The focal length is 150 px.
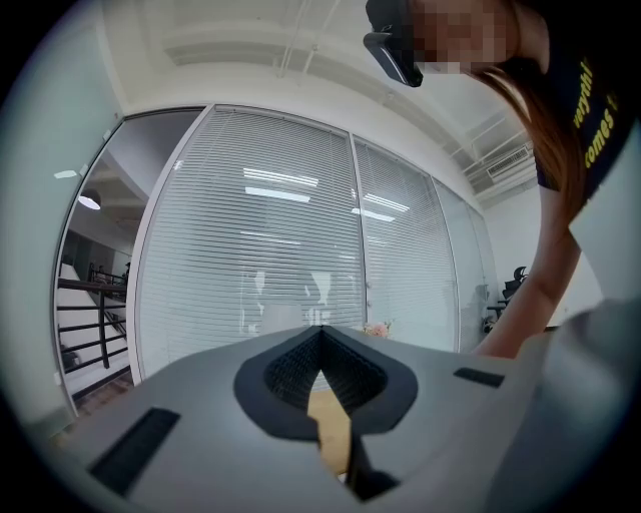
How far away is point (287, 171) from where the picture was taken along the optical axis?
752mm

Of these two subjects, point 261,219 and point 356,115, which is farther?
point 356,115

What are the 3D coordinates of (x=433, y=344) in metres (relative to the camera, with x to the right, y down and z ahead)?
(0.824, 0.663, 0.866)

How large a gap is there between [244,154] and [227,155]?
93 millimetres

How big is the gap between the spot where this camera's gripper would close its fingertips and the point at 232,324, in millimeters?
594

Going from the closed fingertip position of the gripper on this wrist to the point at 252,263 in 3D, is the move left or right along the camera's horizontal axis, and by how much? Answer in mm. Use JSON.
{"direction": "left", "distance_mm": 295}

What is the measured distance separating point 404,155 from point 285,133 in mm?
1115

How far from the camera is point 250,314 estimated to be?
0.56m

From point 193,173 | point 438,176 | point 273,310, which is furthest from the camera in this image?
point 438,176

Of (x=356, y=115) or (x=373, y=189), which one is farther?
(x=356, y=115)

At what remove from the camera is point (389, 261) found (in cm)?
83.9

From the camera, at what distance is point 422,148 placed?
5.027 ft

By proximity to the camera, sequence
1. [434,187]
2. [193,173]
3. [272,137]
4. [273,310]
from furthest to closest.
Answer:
[434,187], [272,137], [193,173], [273,310]

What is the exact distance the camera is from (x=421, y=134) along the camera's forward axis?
5.644 feet

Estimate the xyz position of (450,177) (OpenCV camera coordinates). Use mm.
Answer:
(1888, -1123, 1675)

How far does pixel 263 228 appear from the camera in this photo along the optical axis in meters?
0.65

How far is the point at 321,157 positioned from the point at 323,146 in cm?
12.0

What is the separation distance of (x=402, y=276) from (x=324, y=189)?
688 millimetres

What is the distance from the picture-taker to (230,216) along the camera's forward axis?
1.987 ft

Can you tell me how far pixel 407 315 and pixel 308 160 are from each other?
110.2cm

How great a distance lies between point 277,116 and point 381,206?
957mm

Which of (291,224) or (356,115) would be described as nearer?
(291,224)

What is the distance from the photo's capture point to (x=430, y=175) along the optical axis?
133.8 cm

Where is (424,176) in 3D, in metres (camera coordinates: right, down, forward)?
(1.078, -0.814, 1.305)

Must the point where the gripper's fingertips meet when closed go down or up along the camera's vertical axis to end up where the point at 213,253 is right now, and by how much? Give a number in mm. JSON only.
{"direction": "up", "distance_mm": 55}

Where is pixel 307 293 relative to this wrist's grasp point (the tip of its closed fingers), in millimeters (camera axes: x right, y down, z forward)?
(-66, 117, 541)

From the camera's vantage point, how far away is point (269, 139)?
76.1cm
